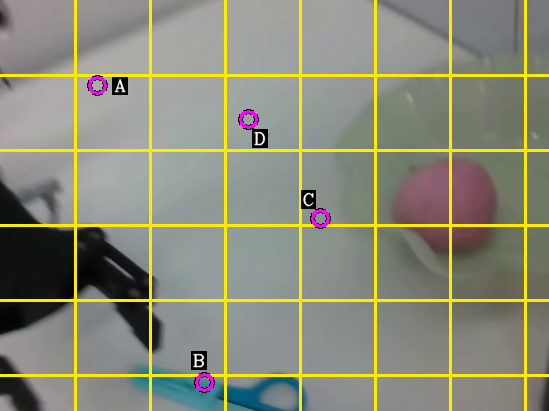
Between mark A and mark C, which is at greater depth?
Mark A.
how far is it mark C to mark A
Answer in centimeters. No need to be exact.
~36 centimetres.
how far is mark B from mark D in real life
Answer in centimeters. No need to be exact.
~29 centimetres.
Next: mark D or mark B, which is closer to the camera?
Mark B.
